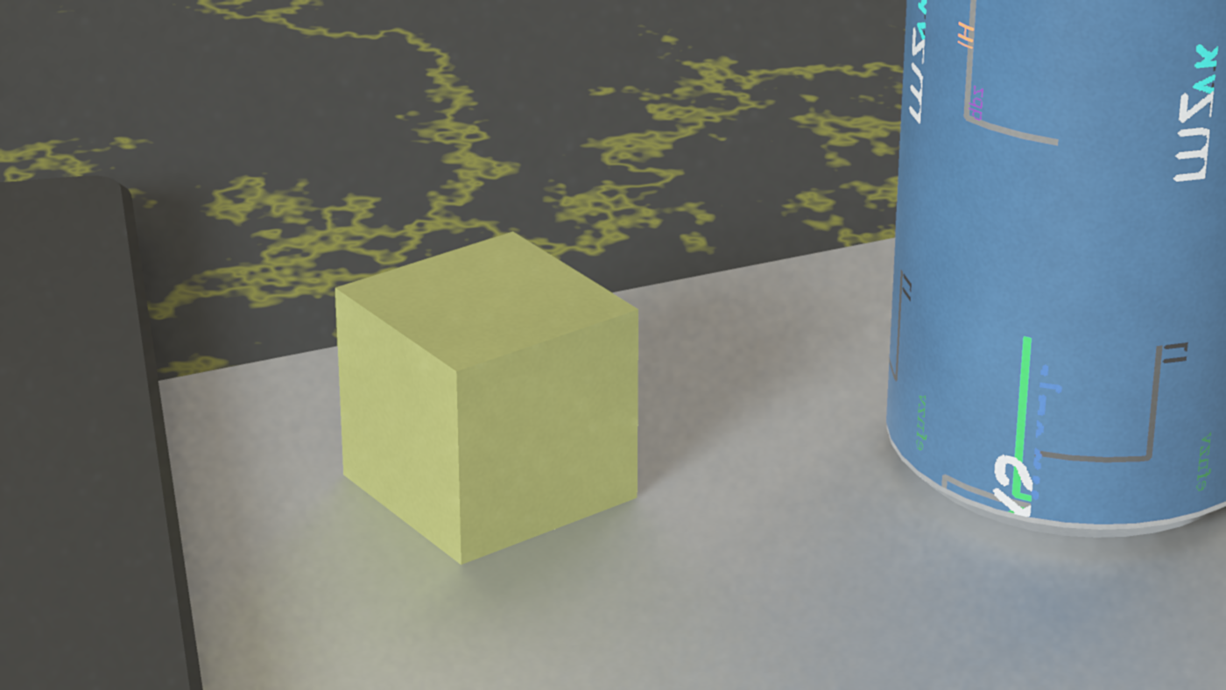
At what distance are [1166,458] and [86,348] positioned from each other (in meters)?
0.19

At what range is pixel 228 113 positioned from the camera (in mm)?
669

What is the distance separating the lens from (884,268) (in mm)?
604

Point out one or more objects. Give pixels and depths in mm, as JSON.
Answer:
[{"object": "block", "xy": [488, 394], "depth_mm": 498}]

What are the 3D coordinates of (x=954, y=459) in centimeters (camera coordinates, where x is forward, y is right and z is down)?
(51.7, 5.6, 1.9)

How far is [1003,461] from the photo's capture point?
0.51 meters

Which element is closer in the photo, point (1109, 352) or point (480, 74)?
point (1109, 352)

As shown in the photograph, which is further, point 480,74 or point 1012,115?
point 480,74

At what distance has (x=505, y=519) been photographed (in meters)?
0.51

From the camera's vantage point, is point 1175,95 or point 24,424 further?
point 24,424

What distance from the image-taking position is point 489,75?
68.7cm

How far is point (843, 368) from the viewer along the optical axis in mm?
568

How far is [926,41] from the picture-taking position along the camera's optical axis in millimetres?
494

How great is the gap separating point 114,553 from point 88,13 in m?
0.26

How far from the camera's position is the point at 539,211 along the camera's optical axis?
627mm

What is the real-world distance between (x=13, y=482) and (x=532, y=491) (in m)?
0.08

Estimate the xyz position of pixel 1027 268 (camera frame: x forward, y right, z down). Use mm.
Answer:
(493, 65, -12)

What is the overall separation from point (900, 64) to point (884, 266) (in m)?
0.10
